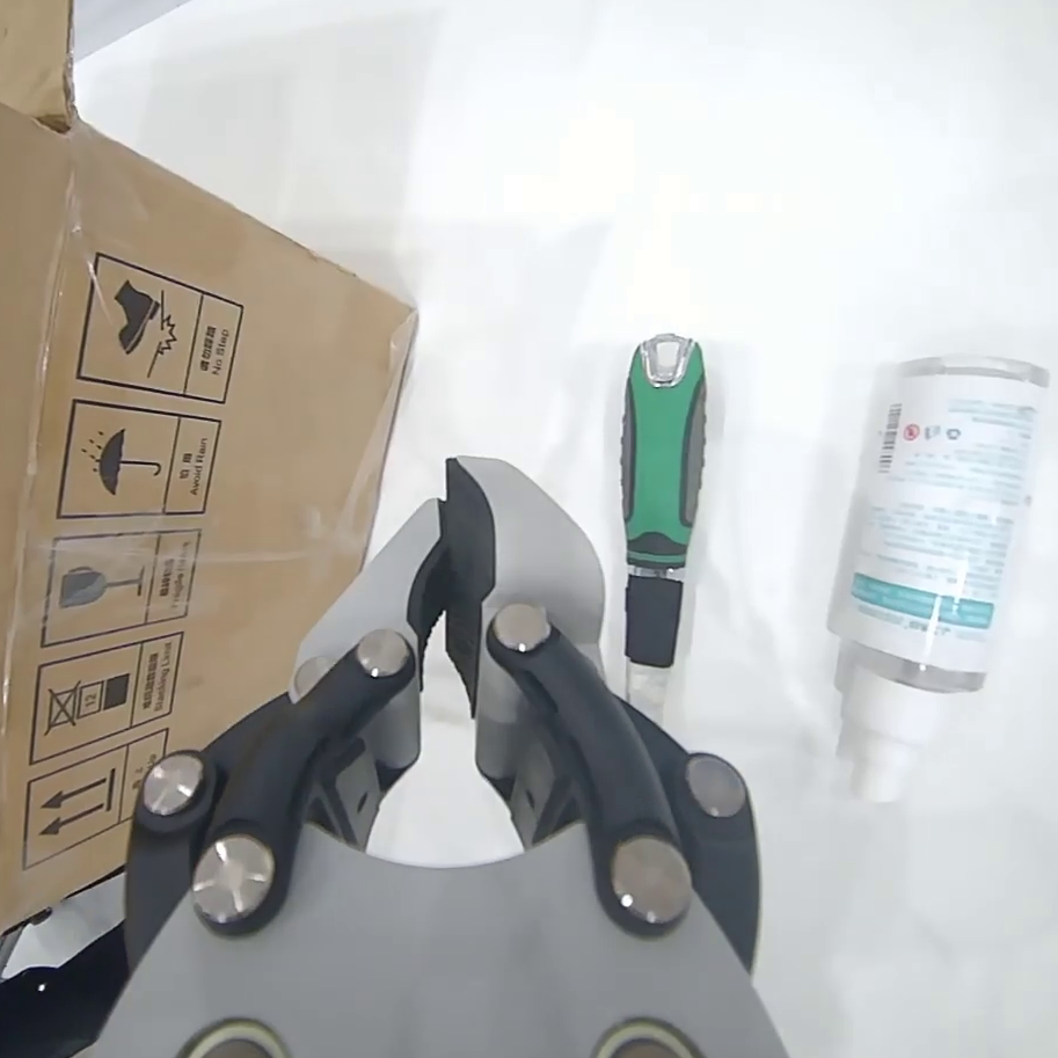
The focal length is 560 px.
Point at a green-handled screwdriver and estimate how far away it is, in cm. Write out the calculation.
Pixel: (665, 464)
Opposite edges: (623, 518), (695, 522)
Apparent span = sqrt((695 - 623)^2 + (522 - 518)^2) = 72 px
Physical span: about 2.5 cm
Depth = focal length * physical span / apparent span = 560 * 2.5 / 72 = 19.4 cm
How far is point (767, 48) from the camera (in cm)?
20.8
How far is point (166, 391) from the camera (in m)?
0.170
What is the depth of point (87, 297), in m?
0.144
